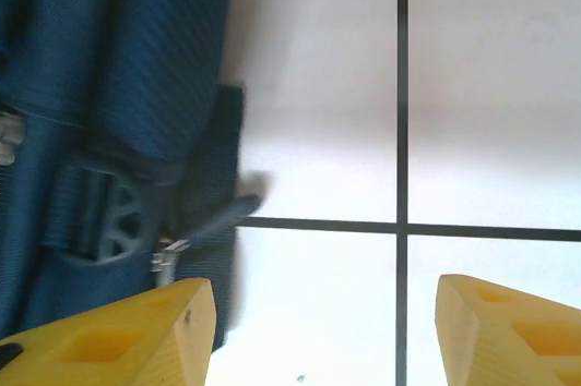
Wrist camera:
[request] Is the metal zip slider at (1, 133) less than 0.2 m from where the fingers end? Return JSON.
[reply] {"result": true}
